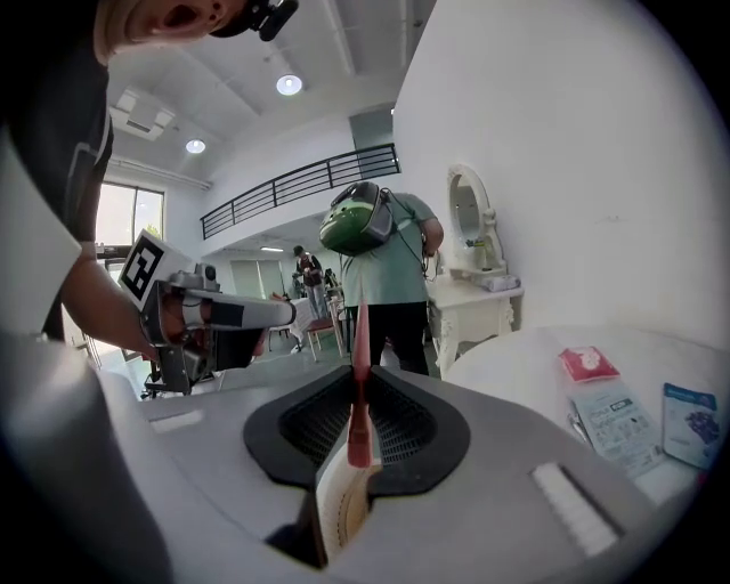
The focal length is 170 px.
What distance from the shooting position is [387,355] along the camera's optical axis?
1.807 m

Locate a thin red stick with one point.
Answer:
[361,332]

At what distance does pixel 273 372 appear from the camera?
5.742ft

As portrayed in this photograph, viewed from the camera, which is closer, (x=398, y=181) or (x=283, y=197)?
(x=398, y=181)

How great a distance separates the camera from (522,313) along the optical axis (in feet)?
2.254

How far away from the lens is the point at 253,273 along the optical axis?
21.787 ft

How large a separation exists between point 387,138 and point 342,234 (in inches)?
203.97

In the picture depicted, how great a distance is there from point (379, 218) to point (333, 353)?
1.827 meters

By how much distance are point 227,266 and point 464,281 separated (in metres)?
7.084

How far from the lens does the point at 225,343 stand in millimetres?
157

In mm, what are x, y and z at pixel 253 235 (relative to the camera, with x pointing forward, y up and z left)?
(4008, 1360, 2964)

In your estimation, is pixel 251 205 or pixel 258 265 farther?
pixel 258 265

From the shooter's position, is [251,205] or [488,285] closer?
[488,285]

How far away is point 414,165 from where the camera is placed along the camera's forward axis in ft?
7.049

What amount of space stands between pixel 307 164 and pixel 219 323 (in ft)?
15.507

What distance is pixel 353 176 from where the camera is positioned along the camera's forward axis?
3487mm

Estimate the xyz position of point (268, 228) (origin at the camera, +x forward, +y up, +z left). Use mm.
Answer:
(3834, 1443, 2406)

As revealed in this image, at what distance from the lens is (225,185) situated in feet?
12.858

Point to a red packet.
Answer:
[590, 363]

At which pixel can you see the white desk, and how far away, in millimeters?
[514, 366], 253 millimeters
